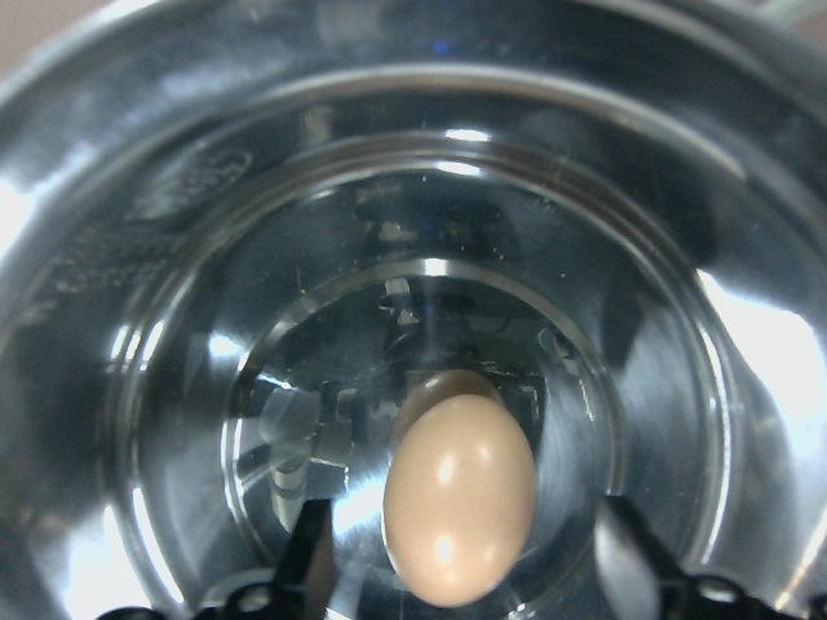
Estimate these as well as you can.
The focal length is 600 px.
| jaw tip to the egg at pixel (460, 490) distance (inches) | 0.5 |
